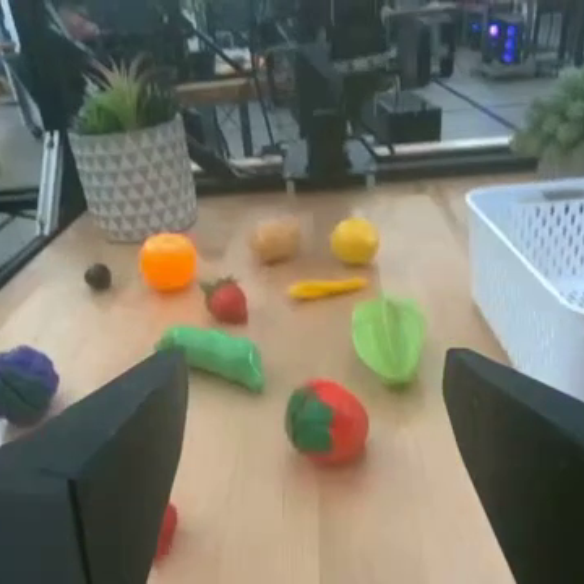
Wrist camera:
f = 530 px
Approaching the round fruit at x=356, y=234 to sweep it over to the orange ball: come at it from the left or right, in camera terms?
Right

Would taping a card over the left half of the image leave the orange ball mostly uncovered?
No

